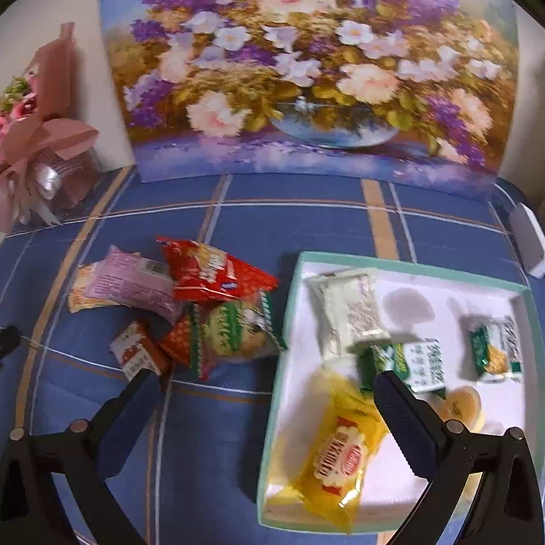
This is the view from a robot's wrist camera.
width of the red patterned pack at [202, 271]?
About 4.5 centimetres
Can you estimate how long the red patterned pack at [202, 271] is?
About 10.4 centimetres
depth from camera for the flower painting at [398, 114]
About 23.6 centimetres
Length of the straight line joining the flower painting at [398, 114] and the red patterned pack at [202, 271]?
About 30.8 centimetres
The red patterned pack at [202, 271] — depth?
About 20.6 centimetres
